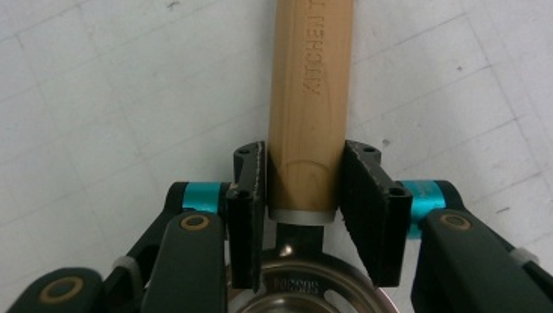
Do you have the wooden handle in sight? Write 1 for yes and 0 for no.
1
How far does point (252, 230) lie from the point of view of this shot?
6.6cm.
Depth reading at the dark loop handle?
Not in view.
